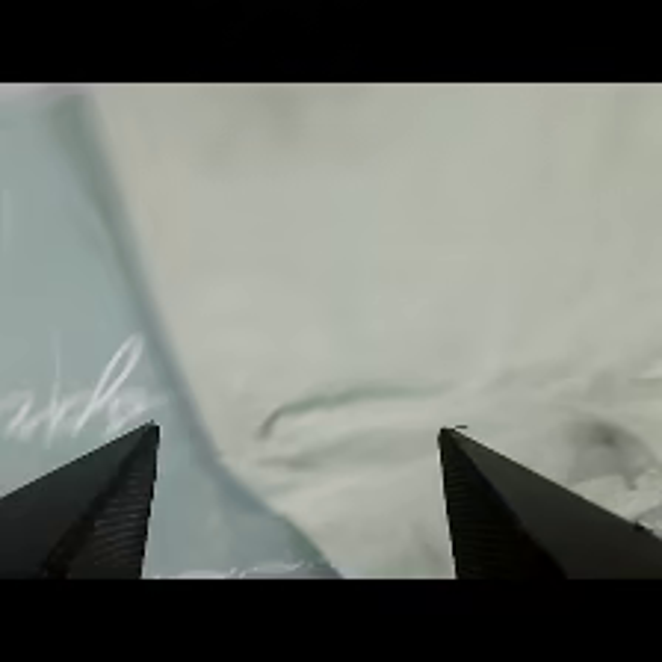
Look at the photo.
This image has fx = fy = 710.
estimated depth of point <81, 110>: 0.186m
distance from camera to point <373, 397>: 0.288m
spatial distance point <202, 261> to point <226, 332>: 0.030m
